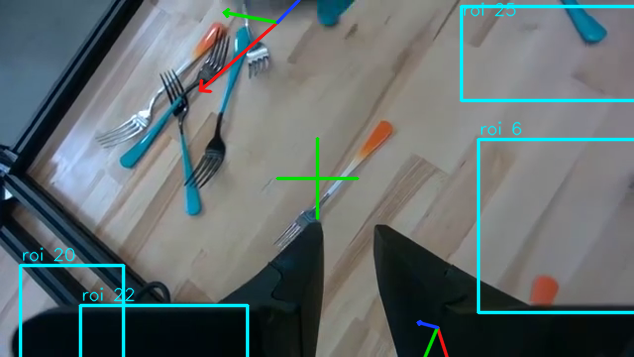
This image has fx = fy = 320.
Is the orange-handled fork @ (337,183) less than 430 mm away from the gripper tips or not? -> Yes
